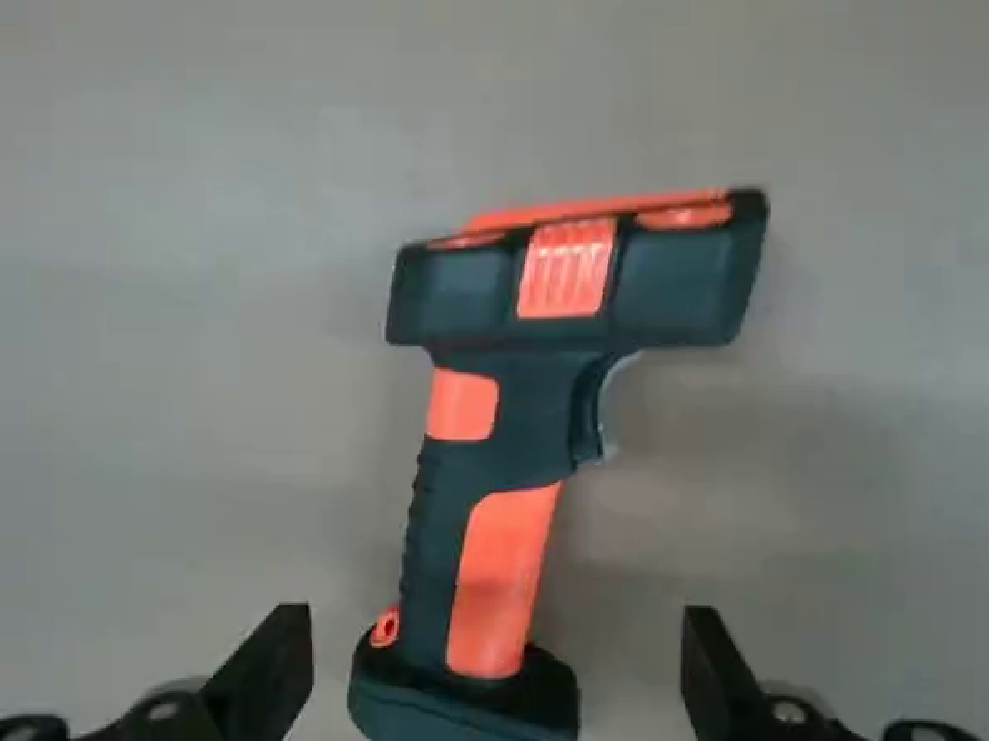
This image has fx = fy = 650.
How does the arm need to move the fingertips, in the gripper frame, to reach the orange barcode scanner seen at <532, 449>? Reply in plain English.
From the current fingertip position, the orange barcode scanner seen at <532, 449> is reached by moving 0.7 cm right, 3.7 cm up and 2.4 cm forward.

